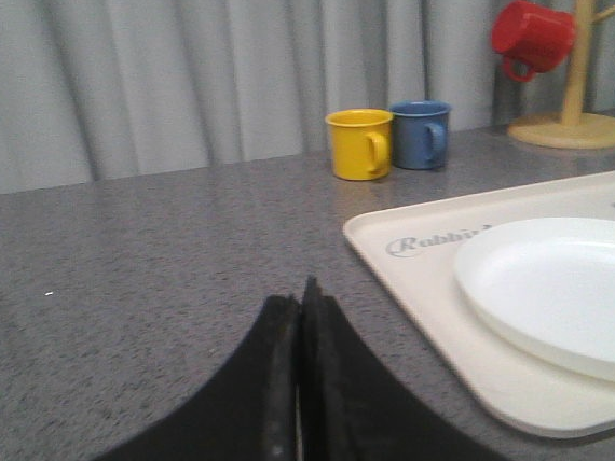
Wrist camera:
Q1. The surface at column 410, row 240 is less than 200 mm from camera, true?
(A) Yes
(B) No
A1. (B) No

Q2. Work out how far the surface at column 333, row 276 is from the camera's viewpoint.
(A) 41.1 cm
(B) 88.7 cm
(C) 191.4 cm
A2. (A) 41.1 cm

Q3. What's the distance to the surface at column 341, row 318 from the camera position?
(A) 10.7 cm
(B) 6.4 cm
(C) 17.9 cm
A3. (A) 10.7 cm

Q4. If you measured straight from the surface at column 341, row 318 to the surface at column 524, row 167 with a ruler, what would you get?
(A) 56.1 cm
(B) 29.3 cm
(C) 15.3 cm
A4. (A) 56.1 cm

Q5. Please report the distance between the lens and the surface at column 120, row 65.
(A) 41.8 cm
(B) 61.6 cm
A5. (B) 61.6 cm

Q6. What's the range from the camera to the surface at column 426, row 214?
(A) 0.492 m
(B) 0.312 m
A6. (A) 0.492 m

